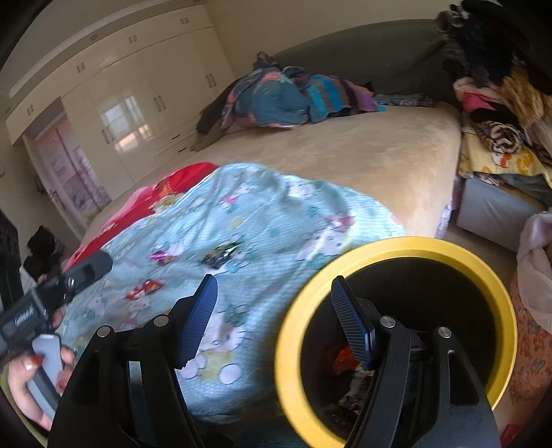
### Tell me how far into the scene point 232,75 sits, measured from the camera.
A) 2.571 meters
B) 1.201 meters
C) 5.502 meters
A

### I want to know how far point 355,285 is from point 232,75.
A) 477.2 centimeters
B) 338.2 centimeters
B

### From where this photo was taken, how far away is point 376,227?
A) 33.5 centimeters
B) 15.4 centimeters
A

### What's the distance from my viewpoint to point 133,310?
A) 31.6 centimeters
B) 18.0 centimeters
A

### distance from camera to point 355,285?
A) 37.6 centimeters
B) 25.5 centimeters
B

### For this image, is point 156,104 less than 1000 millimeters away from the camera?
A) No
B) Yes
A

